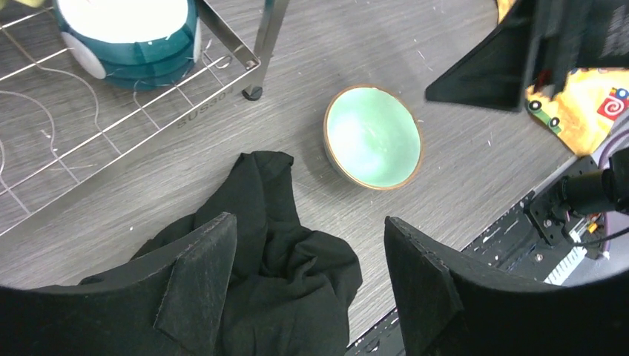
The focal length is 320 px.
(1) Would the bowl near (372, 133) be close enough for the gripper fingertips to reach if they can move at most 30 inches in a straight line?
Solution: Yes
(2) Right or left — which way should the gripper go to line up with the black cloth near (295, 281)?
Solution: Left
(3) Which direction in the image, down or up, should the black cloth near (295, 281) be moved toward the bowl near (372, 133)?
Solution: Up
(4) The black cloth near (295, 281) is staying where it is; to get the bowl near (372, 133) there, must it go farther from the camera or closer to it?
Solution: Closer
